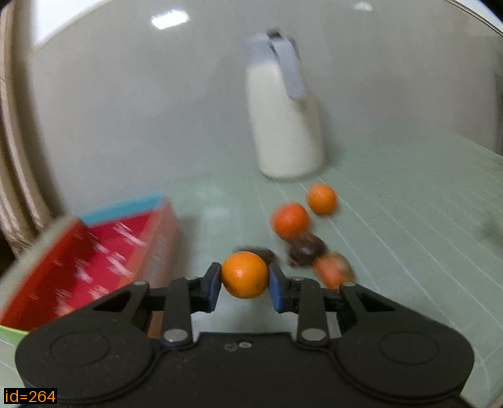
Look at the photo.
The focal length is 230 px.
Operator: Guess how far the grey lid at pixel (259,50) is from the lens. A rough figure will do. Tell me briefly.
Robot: It's 12 in away.
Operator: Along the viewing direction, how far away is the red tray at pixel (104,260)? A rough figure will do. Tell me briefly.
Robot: 11 in.
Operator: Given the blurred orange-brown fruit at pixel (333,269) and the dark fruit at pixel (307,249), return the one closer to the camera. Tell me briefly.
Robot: Pretty sure it's the blurred orange-brown fruit.
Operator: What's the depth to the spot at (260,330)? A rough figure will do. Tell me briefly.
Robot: It's 6 in away.
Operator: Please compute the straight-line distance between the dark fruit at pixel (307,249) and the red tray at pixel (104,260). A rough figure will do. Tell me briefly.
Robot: Looks like 10 in.
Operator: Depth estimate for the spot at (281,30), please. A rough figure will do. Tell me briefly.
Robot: Around 16 in.
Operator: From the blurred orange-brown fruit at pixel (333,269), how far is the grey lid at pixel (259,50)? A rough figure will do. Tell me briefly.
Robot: Roughly 14 in.
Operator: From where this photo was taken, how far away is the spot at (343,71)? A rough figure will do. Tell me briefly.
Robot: That's 18 in.
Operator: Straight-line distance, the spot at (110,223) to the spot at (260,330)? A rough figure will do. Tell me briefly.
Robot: 11 in
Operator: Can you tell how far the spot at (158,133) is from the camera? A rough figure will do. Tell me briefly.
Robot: That's 19 in.
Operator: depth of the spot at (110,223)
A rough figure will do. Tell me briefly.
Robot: The camera is 12 in from the spot at (110,223).
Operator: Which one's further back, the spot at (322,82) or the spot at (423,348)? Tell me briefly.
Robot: The spot at (322,82) is further.
